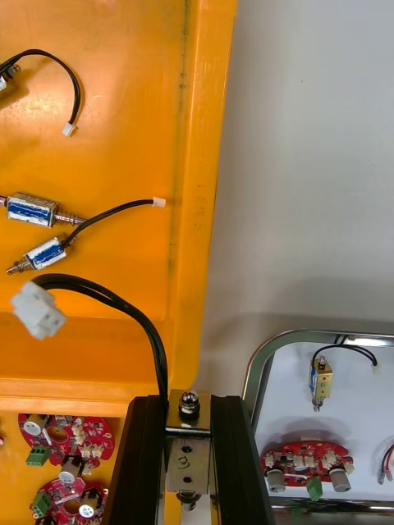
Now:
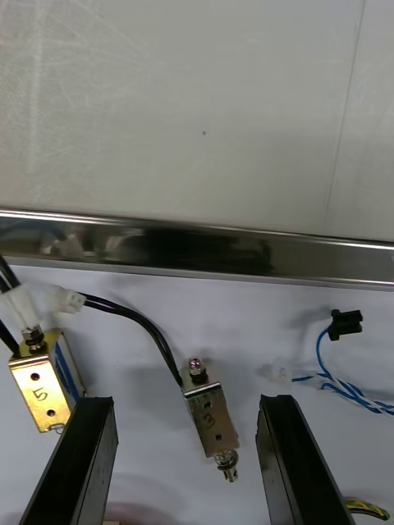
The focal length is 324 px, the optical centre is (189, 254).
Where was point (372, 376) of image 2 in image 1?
out of view
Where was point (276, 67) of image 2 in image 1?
out of view
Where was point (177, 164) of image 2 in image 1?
[378, 299]
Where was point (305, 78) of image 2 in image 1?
out of view
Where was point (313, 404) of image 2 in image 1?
out of view
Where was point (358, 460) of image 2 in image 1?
out of view
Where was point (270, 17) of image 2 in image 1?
out of view
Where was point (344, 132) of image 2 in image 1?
out of view
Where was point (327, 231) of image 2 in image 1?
out of view
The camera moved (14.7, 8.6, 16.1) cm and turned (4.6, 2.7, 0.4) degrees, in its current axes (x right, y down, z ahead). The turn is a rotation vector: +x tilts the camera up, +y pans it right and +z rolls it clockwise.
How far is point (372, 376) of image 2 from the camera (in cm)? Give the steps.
In image 1: out of view, so can't triangulate
Estimated depth ≈ 13.3 cm
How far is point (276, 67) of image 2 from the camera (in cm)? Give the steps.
In image 1: out of view, so can't triangulate
Estimated depth ≈ 9.8 cm
